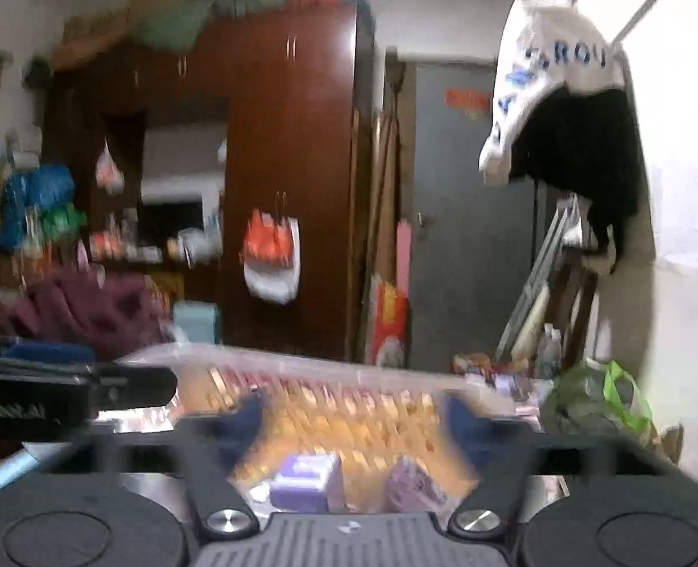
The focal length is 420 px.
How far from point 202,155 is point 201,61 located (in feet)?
2.473

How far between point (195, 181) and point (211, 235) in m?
0.624

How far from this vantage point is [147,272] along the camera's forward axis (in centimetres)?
268.9

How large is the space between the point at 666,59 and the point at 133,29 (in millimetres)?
3225

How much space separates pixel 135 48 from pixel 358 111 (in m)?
1.781

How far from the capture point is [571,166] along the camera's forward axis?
984 millimetres

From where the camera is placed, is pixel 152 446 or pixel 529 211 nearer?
pixel 152 446

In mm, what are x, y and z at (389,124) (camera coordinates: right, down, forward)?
(260, -1040, 2644)

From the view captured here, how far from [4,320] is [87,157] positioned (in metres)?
2.377

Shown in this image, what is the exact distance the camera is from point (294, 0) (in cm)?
221.3

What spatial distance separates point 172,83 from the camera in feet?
8.046

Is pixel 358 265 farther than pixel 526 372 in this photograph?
Yes

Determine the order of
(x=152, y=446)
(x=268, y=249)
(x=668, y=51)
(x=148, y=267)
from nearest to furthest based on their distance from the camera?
(x=152, y=446)
(x=668, y=51)
(x=268, y=249)
(x=148, y=267)

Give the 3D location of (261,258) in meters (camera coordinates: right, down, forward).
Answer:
(-0.490, -0.142, 2.362)

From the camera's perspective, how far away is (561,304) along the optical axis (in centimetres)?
149.9

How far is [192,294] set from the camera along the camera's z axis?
261.1 cm

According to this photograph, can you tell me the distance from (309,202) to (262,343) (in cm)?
87.0

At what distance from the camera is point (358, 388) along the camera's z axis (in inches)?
12.44

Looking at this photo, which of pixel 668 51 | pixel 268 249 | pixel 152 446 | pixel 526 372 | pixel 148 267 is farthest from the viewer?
pixel 148 267

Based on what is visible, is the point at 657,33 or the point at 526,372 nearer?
the point at 657,33

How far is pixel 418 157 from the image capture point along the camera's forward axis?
250.6 cm

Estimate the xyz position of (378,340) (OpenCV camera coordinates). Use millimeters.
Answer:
(171, 336, 2500)

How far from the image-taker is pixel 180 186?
3024mm
